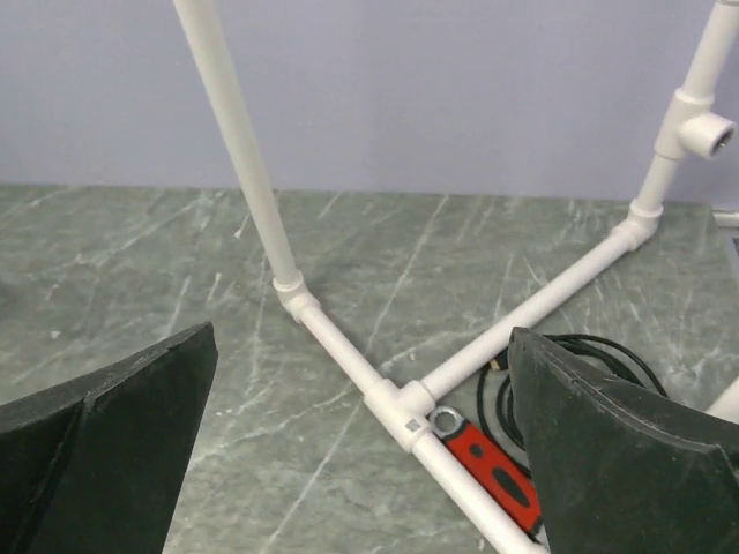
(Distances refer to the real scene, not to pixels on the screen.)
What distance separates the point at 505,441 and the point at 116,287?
504 mm

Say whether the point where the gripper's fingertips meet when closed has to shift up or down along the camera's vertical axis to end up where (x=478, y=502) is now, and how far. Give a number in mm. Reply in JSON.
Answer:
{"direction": "down", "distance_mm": 165}

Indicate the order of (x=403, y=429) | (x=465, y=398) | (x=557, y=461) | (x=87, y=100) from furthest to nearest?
(x=87, y=100)
(x=465, y=398)
(x=403, y=429)
(x=557, y=461)

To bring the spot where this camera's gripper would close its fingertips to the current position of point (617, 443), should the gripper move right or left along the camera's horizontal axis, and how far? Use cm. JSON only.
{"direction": "right", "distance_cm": 4.3}

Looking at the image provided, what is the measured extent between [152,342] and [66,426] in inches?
21.40

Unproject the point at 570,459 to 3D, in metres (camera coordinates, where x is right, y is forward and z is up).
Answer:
(0.041, 0.100, -0.037)

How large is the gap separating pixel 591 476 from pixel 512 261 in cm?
51.5

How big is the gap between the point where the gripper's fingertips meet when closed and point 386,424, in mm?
335

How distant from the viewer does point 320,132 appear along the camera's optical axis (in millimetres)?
636

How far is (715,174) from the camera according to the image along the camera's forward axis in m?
0.58

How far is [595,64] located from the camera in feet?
1.64

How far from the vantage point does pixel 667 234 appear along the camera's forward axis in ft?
1.91

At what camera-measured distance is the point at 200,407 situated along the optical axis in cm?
14.1

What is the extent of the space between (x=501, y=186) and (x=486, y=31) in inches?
8.06

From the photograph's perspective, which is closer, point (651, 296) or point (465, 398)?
point (465, 398)

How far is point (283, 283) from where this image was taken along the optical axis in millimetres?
543

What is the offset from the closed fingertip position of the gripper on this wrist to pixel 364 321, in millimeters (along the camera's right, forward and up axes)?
(-3, 412, -32)

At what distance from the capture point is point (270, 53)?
563 millimetres

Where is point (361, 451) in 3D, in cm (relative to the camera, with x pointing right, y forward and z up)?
(-0.7, 46.9, -16.4)

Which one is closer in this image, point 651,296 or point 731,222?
point 651,296

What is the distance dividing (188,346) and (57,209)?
774 mm

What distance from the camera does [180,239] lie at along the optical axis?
0.68 m

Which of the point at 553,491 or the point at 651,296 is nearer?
the point at 553,491

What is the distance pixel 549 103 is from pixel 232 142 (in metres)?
0.35

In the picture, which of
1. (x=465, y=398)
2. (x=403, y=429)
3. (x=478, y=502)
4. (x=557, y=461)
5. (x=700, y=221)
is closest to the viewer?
(x=557, y=461)

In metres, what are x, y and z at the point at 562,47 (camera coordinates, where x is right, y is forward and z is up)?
(0.194, 0.495, 0.230)

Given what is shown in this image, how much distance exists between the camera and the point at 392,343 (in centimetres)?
53.8
